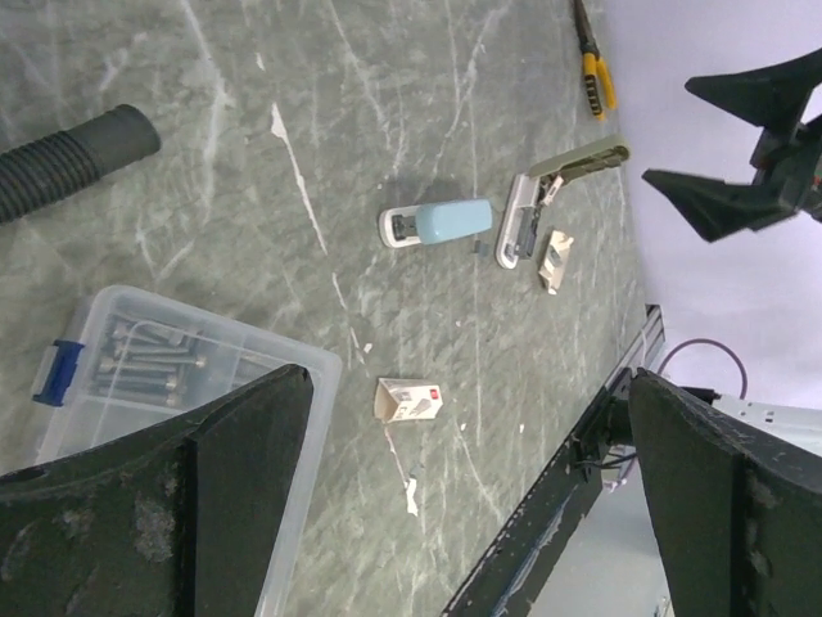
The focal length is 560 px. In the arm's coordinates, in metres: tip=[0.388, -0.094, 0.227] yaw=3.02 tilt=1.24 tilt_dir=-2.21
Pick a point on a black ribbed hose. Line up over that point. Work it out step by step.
Black ribbed hose: pixel (4, 187)
Spot straight below the gripper: (153, 362)
Error right in the picture ~ -0.056 m
Error up in the picture ~ 0.070 m
Picture right, in the arm's axes = (cos(yaw), sin(yaw)) = (cos(3.02), sin(3.02)) = (-0.993, 0.121)
Picture up, in the arm's axes = (-sin(yaw), cos(yaw)) = (-0.121, -0.993)
Move = error right * picture right + error up * picture up = -0.056 * (-0.993, 0.121) + 0.070 * (-0.121, -0.993) = (0.047, -0.076) m
Goal = tip + move = (0.388, -0.094) + (0.047, -0.076) = (0.435, -0.170) m
Distance to move = sqrt(0.047**2 + (-0.076)**2) = 0.089 m
Lined up to begin with (within 0.02 m)? 0.089 >= 0.02, so no
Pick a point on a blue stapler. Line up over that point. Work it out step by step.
Blue stapler: pixel (432, 224)
Spot straight below the gripper: (153, 362)
Error right in the picture ~ 0.174 m
Error up in the picture ~ 0.098 m
Picture right, in the arm's axes = (cos(yaw), sin(yaw)) = (cos(3.02), sin(3.02)) = (-0.993, 0.121)
Picture up, in the arm's axes = (-sin(yaw), cos(yaw)) = (-0.121, -0.993)
Move = error right * picture right + error up * picture up = 0.174 * (-0.993, 0.121) + 0.098 * (-0.121, -0.993) = (-0.185, -0.076) m
Goal = tip + move = (0.388, -0.094) + (-0.185, -0.076) = (0.203, -0.170) m
Distance to move = sqrt((-0.185)**2 + (-0.076)**2) = 0.200 m
Lined up to begin with (within 0.02 m)? 0.200 >= 0.02, so no
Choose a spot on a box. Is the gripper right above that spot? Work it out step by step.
Box: pixel (409, 397)
Spot straight below the gripper: (153, 362)
Error right in the picture ~ 0.192 m
Error up in the picture ~ -0.027 m
Picture right, in the arm's axes = (cos(yaw), sin(yaw)) = (cos(3.02), sin(3.02)) = (-0.993, 0.121)
Picture up, in the arm's axes = (-sin(yaw), cos(yaw)) = (-0.121, -0.993)
Move = error right * picture right + error up * picture up = 0.192 * (-0.993, 0.121) + (-0.027) * (-0.121, -0.993) = (-0.187, 0.050) m
Goal = tip + move = (0.388, -0.094) + (-0.187, 0.050) = (0.201, -0.044) m
Distance to move = sqrt((-0.187)**2 + 0.050**2) = 0.194 m
Lined up (within 0.02 m)? 0.194 >= 0.02, so no
